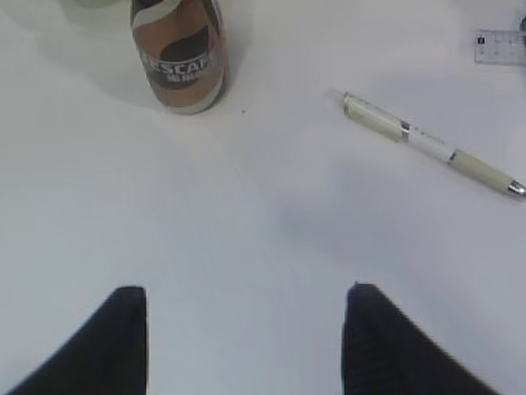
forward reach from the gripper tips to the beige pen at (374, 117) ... 30.7 cm.
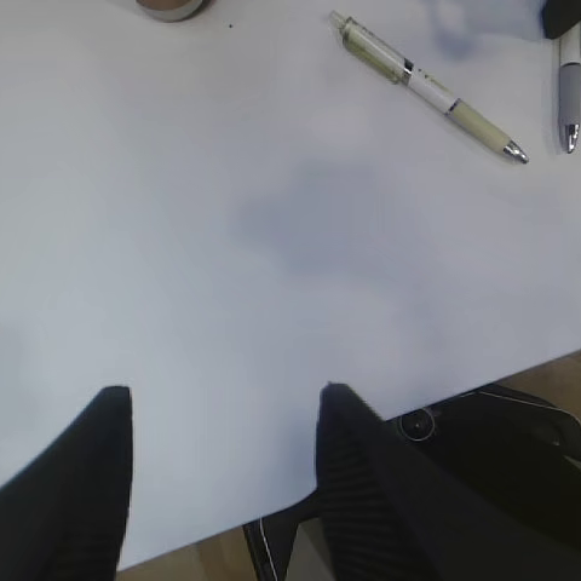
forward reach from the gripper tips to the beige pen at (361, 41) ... 28.6 cm.
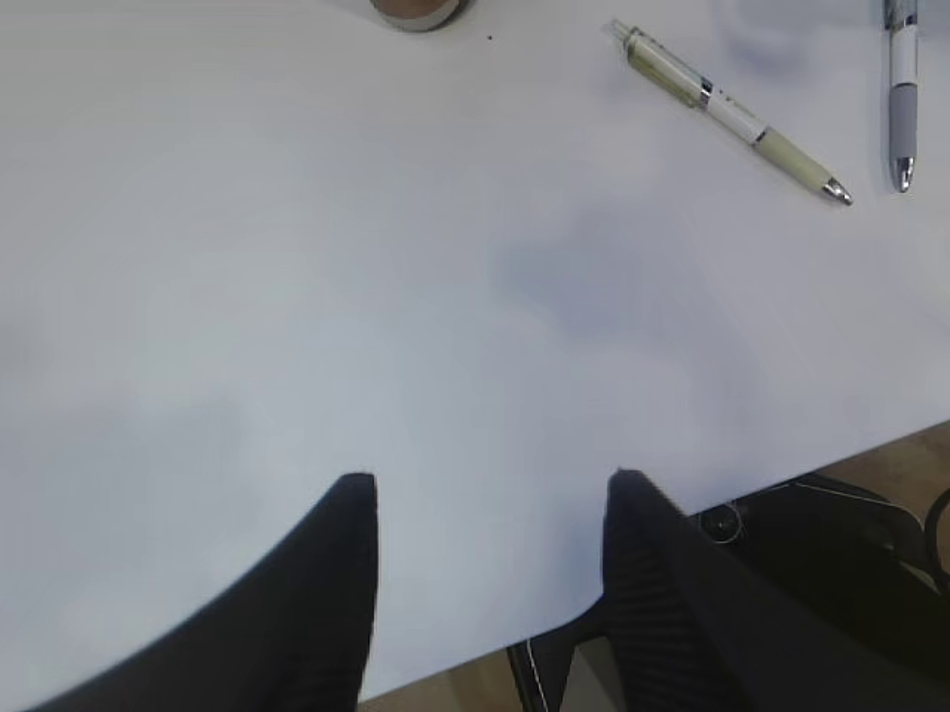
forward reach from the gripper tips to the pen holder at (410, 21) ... 29.0 cm.
